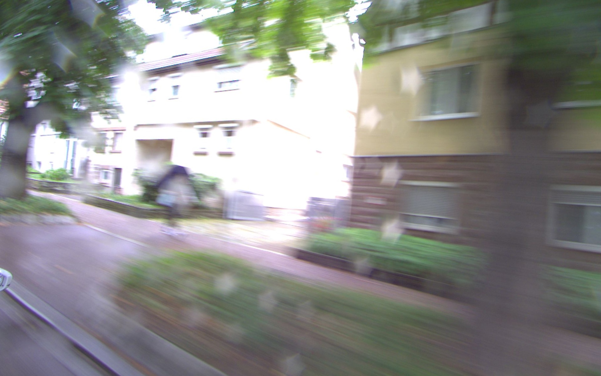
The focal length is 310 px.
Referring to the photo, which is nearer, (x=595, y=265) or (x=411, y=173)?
(x=595, y=265)

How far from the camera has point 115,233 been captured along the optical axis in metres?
7.26

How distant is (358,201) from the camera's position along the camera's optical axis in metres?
8.79

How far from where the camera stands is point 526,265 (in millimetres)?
1982

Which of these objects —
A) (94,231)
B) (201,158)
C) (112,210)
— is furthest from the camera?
(201,158)

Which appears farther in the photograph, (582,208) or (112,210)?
(112,210)

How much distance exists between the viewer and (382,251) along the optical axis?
6.14 metres

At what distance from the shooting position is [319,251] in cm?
661

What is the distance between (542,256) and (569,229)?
219mm

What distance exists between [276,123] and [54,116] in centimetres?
850

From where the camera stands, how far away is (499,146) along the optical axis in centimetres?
208

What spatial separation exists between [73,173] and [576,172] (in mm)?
23023

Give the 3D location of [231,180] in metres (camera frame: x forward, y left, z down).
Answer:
(13.45, 3.06, -0.65)

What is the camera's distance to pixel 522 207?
1.99 metres

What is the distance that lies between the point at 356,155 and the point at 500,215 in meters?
6.99

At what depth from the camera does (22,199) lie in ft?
24.9

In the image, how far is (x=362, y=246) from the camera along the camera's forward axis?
6.43 m

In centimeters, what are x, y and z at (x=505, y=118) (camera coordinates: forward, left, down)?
(205, -135, -50)

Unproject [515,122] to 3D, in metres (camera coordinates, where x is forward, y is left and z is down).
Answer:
(2.01, -1.39, -0.47)

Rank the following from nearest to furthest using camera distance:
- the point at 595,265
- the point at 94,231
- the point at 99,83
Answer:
the point at 595,265
the point at 94,231
the point at 99,83

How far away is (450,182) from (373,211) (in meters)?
2.06

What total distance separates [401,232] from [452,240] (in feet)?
3.95

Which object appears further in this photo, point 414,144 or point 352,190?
point 352,190
